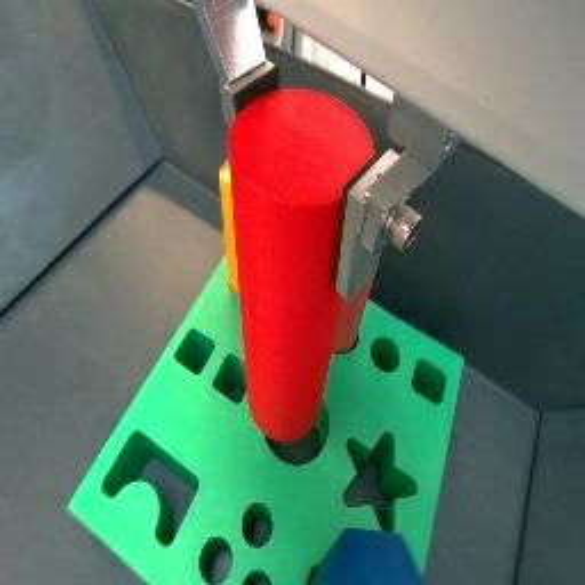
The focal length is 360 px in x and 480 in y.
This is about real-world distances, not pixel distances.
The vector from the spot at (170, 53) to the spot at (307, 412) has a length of 36 cm.
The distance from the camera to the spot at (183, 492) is 30 cm.
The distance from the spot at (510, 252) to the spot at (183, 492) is 32 cm.
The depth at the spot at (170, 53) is 41 cm.
